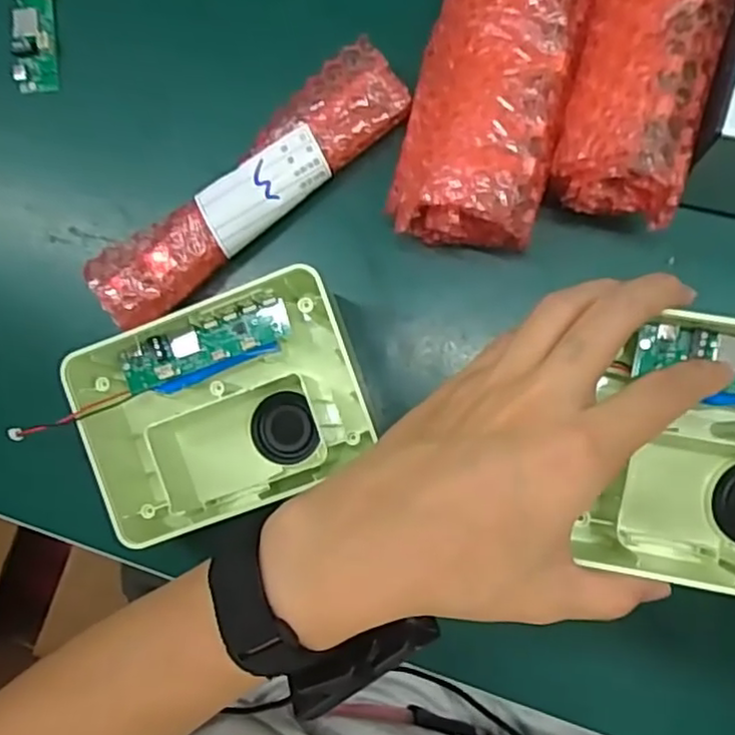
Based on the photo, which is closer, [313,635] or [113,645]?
[313,635]

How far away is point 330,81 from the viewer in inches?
14.39

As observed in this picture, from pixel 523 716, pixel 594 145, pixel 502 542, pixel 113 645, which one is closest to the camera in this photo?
pixel 502 542

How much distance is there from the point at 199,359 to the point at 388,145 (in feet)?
0.500

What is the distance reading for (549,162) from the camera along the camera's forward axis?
32.8 cm

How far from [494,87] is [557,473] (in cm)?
18.7

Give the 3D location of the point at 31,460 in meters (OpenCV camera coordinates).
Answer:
(-0.234, 0.067, 0.469)

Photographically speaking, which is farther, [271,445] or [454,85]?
[271,445]

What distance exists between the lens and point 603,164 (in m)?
0.302

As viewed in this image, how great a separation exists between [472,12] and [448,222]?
0.302 ft

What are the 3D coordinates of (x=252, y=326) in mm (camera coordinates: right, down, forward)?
(-59, -19, 350)

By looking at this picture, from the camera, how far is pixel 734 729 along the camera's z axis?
1.097 feet

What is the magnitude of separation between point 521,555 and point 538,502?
2.1 centimetres

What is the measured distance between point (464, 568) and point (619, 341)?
0.098 meters

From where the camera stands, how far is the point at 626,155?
0.956 ft

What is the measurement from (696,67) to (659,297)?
0.110 meters

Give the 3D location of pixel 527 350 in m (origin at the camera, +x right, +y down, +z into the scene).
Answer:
(0.060, -0.005, 0.256)

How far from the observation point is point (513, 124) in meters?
0.316

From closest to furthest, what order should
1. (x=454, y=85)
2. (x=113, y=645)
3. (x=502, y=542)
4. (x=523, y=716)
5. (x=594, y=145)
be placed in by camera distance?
1. (x=502, y=542)
2. (x=113, y=645)
3. (x=594, y=145)
4. (x=454, y=85)
5. (x=523, y=716)

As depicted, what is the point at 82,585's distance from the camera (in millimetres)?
871

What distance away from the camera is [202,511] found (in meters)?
0.355

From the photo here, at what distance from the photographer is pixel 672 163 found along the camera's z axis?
0.294 metres

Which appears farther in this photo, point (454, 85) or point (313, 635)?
point (454, 85)
